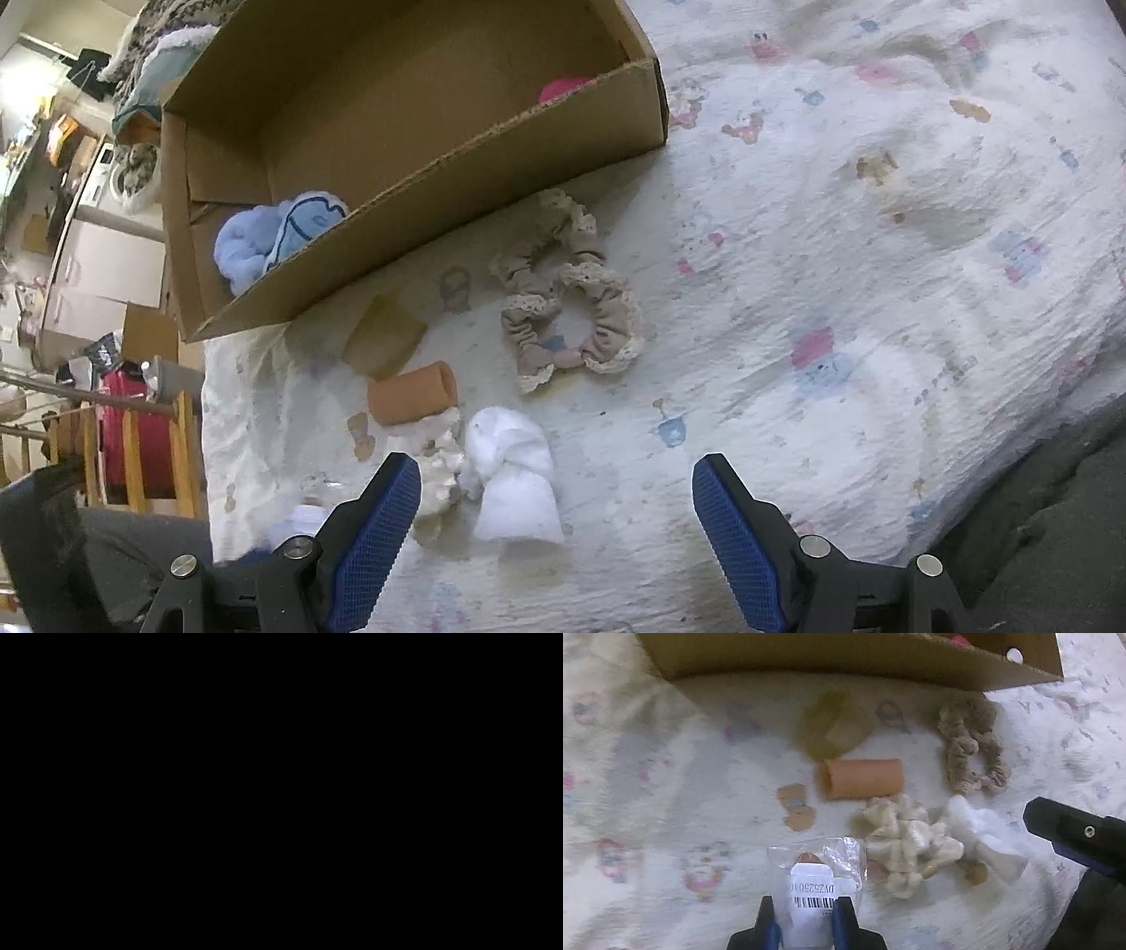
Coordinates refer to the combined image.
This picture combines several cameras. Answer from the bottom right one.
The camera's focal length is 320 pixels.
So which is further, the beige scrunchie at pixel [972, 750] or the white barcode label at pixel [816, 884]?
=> the beige scrunchie
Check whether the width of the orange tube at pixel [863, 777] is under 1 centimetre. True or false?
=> false
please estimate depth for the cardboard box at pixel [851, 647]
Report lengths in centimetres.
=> ~15.0 centimetres
